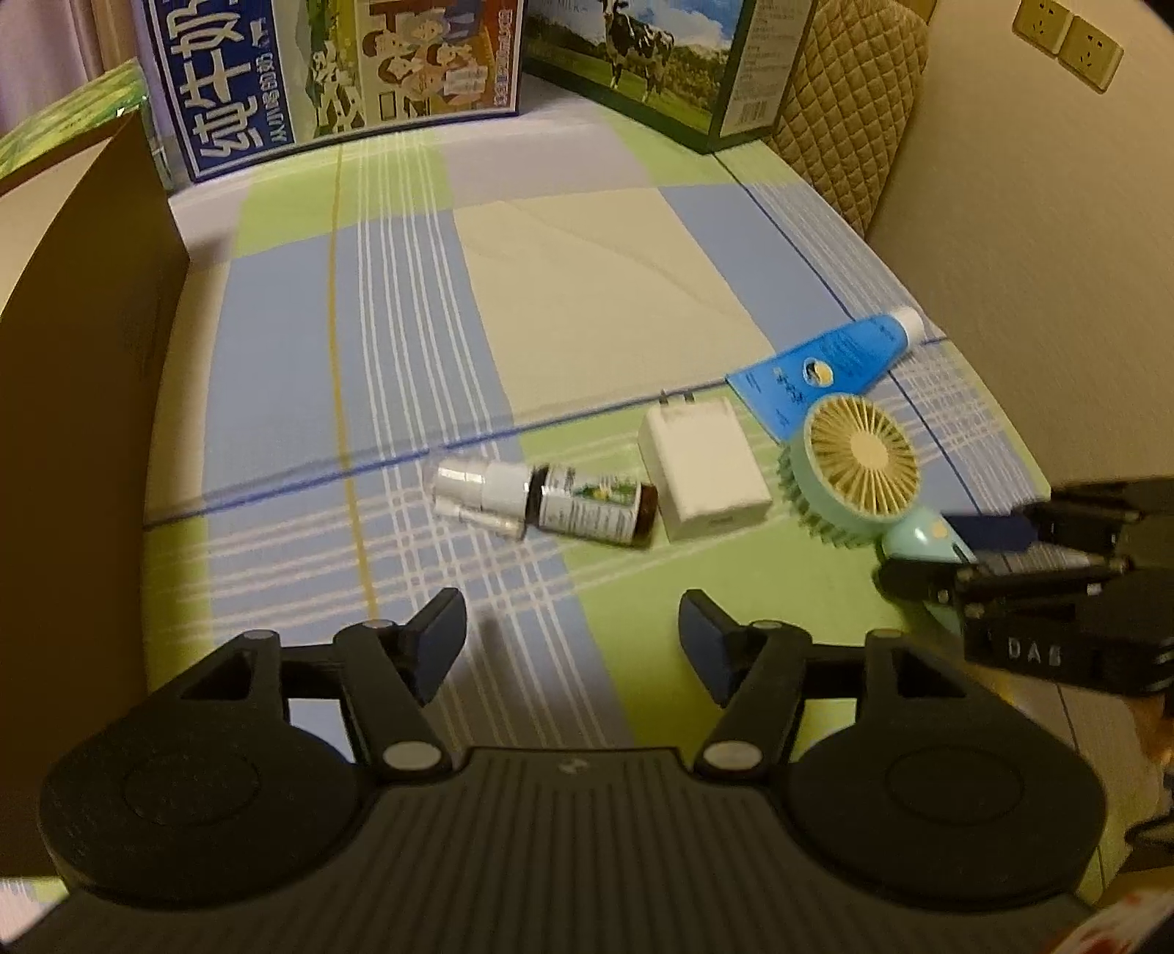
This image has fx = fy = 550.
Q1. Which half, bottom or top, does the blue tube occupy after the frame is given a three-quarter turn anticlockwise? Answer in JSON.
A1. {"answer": "bottom"}

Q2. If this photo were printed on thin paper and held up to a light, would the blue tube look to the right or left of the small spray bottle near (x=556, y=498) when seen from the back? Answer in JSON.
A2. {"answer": "left"}

